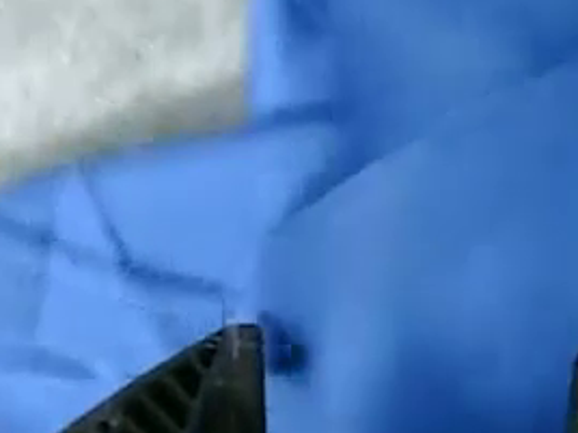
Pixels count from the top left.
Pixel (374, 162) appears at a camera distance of 14.2 cm.
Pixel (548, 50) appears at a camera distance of 13.6 cm.
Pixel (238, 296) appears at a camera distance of 15.9 cm.
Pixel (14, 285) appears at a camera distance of 16.5 cm.
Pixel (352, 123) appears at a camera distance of 14.2 cm.
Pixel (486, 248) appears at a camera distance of 14.2 cm.
